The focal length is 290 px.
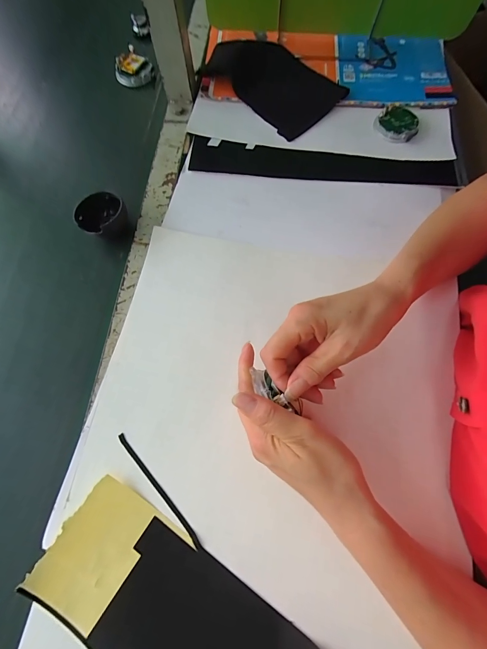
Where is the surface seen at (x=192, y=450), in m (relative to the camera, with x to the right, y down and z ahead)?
(-0.053, 0.131, 0.308)

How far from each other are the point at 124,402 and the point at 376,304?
26.1cm

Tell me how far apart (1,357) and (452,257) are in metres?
0.50

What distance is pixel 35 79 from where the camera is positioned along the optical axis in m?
0.69

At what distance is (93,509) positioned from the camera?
26.9cm

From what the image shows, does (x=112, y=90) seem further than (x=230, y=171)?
Yes

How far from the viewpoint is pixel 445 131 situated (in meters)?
0.40

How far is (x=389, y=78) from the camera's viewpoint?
45.6 cm

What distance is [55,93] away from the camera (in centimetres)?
64.0

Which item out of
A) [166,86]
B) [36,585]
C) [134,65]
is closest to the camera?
[36,585]

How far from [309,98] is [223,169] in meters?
0.23

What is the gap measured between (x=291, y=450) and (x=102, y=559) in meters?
0.20

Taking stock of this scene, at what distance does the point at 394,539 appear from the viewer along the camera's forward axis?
0.21 meters

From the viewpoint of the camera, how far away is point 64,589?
25.3cm

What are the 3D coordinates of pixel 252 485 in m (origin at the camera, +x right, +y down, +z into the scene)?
(0.009, 0.161, 0.296)

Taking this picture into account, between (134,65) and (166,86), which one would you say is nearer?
(166,86)

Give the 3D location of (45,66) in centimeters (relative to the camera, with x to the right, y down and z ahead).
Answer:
(-43.8, -57.0, 65.2)

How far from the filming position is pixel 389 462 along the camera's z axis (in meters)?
0.30

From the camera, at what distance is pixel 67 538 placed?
10.28 inches

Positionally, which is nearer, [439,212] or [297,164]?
[439,212]

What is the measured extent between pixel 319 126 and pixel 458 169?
0.19 m

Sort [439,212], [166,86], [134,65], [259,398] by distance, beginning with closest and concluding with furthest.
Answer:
1. [259,398]
2. [439,212]
3. [166,86]
4. [134,65]

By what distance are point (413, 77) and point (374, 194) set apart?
8.85 inches
